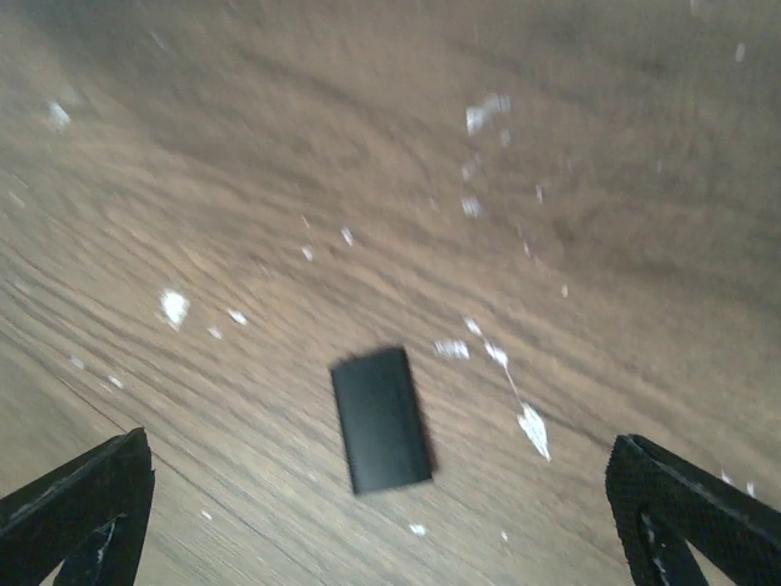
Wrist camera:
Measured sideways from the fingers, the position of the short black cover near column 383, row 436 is 0.5 cm left.
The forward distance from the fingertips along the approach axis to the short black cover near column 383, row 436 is 10.0 cm.
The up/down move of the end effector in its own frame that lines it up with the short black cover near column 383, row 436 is 8.2 cm down.
